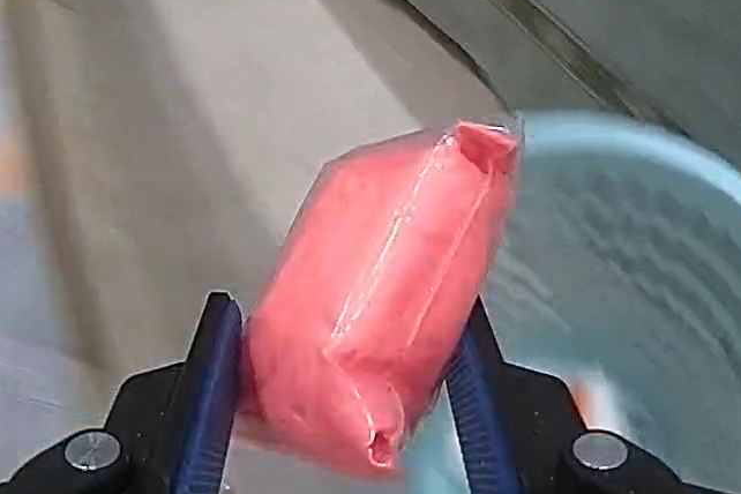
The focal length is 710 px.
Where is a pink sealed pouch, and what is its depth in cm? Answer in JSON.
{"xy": [391, 298], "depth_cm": 10.2}
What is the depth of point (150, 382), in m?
0.092
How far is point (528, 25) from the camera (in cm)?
50.4
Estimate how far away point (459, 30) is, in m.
0.647
